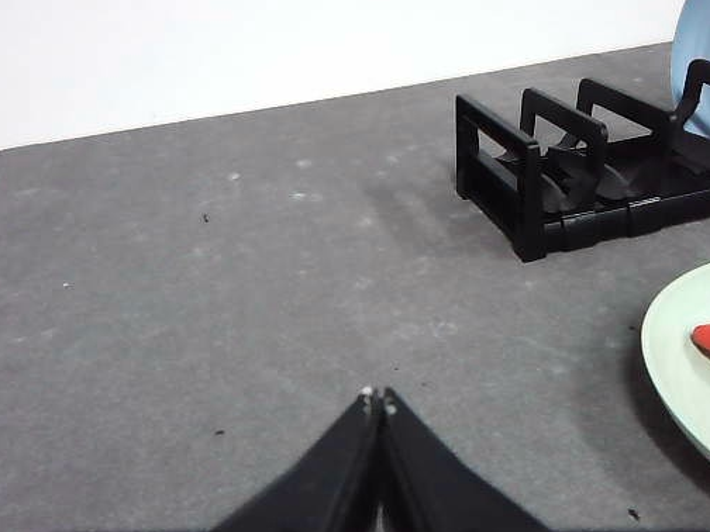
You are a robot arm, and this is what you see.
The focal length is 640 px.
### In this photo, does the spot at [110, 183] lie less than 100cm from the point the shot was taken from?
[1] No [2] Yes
2

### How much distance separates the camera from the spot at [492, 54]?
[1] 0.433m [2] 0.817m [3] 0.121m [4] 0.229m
2

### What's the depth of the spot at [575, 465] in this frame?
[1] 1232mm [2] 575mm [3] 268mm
3

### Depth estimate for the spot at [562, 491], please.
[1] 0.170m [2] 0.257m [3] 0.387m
2

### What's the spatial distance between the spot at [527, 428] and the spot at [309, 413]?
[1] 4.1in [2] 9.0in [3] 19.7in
1

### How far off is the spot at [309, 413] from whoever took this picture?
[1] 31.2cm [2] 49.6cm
1

